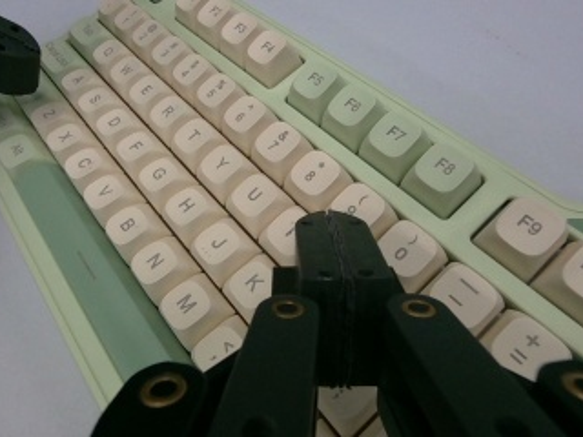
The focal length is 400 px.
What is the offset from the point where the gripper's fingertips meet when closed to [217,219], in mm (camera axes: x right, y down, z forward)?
(-34, -6, 19)

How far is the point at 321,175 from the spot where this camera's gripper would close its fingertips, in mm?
25

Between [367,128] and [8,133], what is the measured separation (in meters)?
0.15

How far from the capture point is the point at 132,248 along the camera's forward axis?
131 mm

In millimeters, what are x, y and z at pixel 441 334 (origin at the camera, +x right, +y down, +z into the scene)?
(24, 18, 62)

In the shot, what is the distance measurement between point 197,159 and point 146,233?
0.03 m

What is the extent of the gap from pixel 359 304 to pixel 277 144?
77mm

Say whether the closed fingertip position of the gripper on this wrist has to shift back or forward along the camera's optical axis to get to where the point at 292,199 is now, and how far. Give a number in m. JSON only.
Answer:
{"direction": "forward", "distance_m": 0.021}

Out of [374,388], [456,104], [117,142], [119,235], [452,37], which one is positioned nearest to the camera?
[374,388]

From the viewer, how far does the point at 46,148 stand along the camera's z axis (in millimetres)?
169

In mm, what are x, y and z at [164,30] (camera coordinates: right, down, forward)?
(-58, -86, 180)

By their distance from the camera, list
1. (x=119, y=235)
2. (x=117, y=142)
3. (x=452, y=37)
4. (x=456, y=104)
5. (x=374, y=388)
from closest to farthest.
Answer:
(x=374, y=388), (x=119, y=235), (x=117, y=142), (x=456, y=104), (x=452, y=37)

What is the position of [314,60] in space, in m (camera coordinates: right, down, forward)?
(0.009, -0.062, 0.156)

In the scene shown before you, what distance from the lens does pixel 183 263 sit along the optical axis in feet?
0.41

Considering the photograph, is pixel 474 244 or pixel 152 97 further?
pixel 152 97

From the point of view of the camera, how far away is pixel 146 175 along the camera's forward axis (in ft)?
0.47

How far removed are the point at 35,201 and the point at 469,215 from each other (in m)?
0.15

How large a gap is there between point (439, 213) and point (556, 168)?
71 millimetres

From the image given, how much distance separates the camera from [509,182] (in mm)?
121

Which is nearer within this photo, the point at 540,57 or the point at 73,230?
the point at 73,230

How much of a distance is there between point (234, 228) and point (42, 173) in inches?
3.41

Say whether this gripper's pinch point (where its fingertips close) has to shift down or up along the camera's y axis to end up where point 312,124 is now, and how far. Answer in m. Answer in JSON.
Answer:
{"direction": "up", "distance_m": 0.041}

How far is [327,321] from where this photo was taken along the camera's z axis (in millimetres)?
76

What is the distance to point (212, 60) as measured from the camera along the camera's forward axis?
6.77 inches

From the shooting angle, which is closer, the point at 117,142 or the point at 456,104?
the point at 117,142

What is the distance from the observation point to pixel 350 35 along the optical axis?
0.21 m

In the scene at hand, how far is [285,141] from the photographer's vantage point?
0.14m
